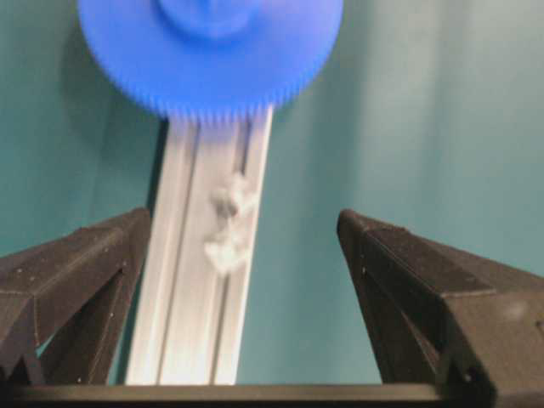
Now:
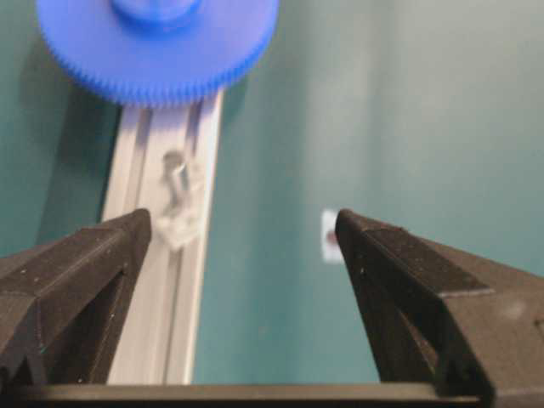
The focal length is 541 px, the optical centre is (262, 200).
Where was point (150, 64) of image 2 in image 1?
[201, 81]
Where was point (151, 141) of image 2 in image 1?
[200, 157]
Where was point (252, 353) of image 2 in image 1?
[292, 371]
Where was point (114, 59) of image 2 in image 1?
[162, 74]
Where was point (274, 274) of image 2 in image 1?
[317, 295]
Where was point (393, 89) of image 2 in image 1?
[459, 93]
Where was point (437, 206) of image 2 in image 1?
[490, 232]
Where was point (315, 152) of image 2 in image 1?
[369, 165]
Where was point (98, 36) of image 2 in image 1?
[144, 45]
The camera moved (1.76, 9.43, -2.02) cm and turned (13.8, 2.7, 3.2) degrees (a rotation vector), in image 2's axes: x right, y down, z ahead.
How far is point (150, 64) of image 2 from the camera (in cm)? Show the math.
In image 1: (201, 81)
Lens distortion: small
With the camera's turn undone = (201, 81) rotated by (-13.8, -2.7, -3.2) degrees = (174, 217)
Shift in y = 217 − 64 = 153 px
Pixels from centre = 217 − 200 = 17 px
Depth = (focal length × move down − pixels from centre × move ahead) / shift = (541 × 9.43 − 17 × (-2.02)) / 153 = (5101.63 − (-34.34)) / 153 = 5135.97 / 153 = 33.6 cm
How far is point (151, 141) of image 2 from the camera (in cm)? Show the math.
In image 1: (200, 157)
Lens distortion: small
With the camera's turn undone = (200, 157) rotated by (-13.8, -2.7, -3.2) degrees = (174, 293)
Shift in y = 293 − 141 = 152 px
Pixels from centre = 293 − 200 = 93 px
Depth = (focal length × move down − pixels from centre × move ahead) / shift = (541 × 9.43 − 93 × (-2.02)) / 152 = (5101.63 − (-187.86)) / 152 = 5289.49 / 152 = 34.8 cm
